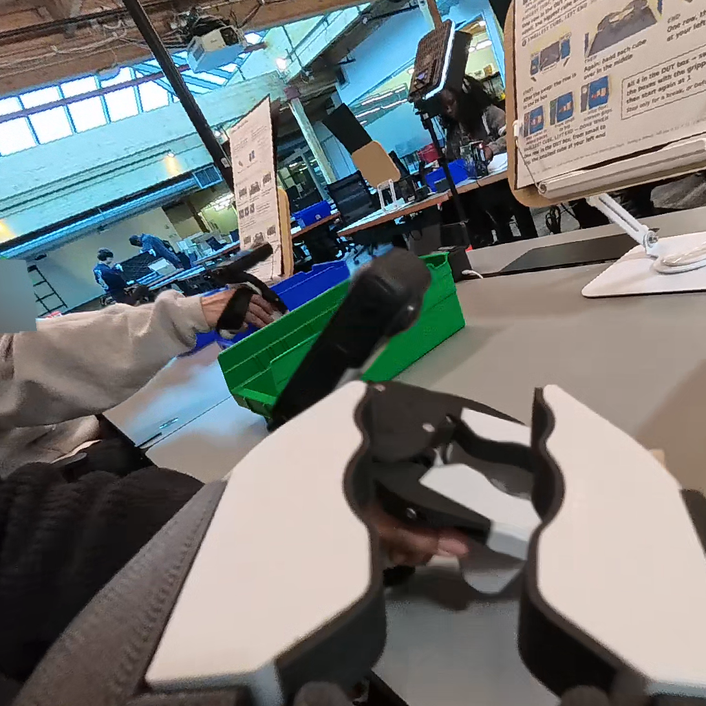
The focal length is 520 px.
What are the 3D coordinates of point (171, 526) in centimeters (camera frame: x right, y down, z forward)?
(-2.8, 2.9, 8.9)

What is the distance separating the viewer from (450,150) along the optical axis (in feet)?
9.23

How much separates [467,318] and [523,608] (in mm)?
705

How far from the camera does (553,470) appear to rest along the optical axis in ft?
0.30

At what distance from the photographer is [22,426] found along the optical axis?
0.98 m

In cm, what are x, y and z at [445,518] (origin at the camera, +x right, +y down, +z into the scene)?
(4.3, 7.5, 22.3)

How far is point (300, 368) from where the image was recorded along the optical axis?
26.5 centimetres

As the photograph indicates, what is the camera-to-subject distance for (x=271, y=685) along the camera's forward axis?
0.204ft

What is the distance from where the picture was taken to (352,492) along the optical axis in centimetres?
9.3

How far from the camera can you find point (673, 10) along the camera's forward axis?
1.430ft

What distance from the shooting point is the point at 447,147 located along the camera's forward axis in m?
2.73

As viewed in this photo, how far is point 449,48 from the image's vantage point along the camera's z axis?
213.3 cm

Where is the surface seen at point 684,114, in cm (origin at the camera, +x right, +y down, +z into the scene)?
(29.0, -20.4, 43.0)

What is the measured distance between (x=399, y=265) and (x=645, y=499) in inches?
6.78
